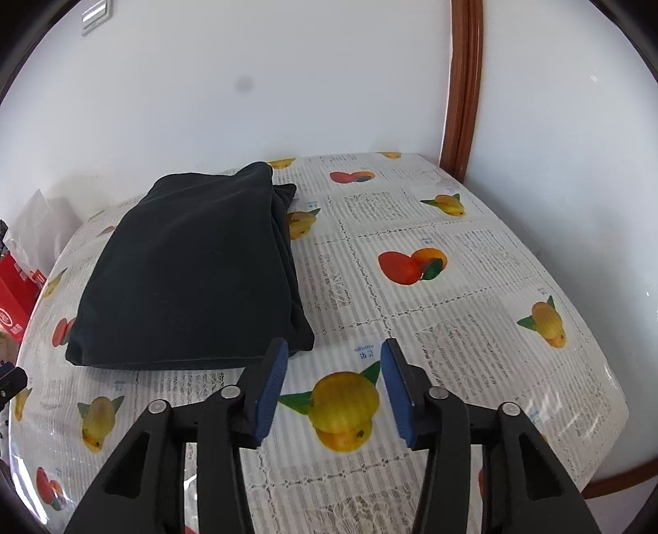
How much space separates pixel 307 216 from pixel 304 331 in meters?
0.211

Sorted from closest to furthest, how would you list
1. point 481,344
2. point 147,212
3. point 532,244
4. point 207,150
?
point 481,344 < point 147,212 < point 532,244 < point 207,150

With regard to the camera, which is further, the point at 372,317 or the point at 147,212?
the point at 147,212

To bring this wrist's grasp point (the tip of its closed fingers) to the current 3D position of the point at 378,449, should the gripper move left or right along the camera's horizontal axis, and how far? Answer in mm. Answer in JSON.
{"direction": "right", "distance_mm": 30}

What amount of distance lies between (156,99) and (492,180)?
2.439 ft

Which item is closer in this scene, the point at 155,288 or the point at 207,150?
the point at 155,288

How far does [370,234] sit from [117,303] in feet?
0.970

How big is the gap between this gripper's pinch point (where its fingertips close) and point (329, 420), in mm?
75

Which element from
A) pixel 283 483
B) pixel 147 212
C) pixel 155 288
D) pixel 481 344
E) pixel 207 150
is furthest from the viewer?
pixel 207 150

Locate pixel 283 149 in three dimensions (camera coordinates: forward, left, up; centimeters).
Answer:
(48.3, 10.6, 27.8)

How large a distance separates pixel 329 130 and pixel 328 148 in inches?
1.61

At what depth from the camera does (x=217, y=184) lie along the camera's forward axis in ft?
0.970

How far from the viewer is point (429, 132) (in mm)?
516

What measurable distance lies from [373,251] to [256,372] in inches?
8.96

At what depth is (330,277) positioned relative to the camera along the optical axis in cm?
26.3

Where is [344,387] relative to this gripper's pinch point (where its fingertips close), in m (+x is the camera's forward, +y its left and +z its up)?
(0.053, -0.007, -0.047)

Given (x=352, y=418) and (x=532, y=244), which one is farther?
(x=532, y=244)

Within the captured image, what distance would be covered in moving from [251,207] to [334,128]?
35.3 centimetres

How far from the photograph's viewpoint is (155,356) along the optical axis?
0.160 meters

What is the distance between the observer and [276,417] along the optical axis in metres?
0.165

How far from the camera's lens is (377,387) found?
182mm

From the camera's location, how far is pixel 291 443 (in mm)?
151

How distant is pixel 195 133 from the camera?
40.0cm

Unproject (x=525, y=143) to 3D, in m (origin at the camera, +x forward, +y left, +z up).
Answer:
(0.334, -0.376, 0.265)

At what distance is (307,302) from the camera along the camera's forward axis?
24.1 centimetres

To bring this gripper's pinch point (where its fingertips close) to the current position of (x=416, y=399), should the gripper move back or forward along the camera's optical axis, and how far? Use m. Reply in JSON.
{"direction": "back", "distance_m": 0.057}

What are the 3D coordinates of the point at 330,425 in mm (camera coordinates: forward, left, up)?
(161, 2, -106)
